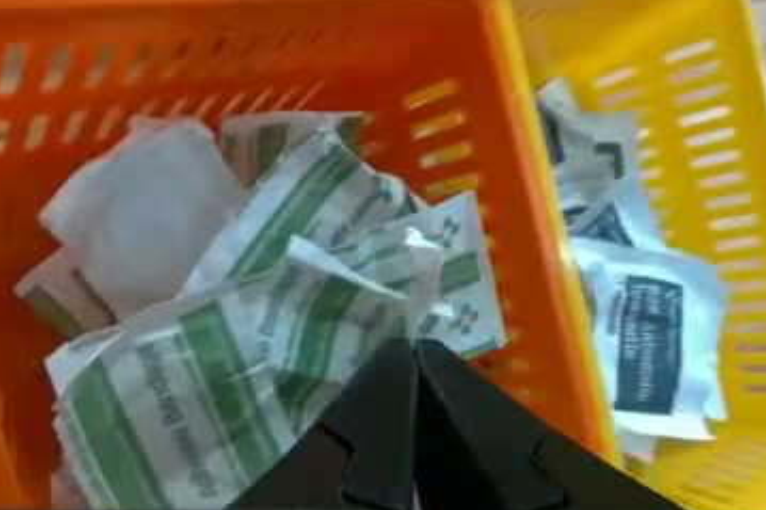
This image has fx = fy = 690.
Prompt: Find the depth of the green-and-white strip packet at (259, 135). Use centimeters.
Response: The green-and-white strip packet at (259, 135) sits 15 centimeters from the camera.

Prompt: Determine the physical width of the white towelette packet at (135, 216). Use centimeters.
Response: The white towelette packet at (135, 216) is approximately 3 centimeters in width.

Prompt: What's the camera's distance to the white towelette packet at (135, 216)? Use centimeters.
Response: Looking through the camera, the white towelette packet at (135, 216) is about 12 centimeters away.

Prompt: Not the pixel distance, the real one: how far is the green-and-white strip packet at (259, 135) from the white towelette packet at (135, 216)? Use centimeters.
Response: The white towelette packet at (135, 216) lies at a distance from the green-and-white strip packet at (259, 135) of about 4 centimeters.

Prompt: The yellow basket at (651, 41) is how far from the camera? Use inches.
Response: Seen from the camera, the yellow basket at (651, 41) lies at a depth of 9 inches.

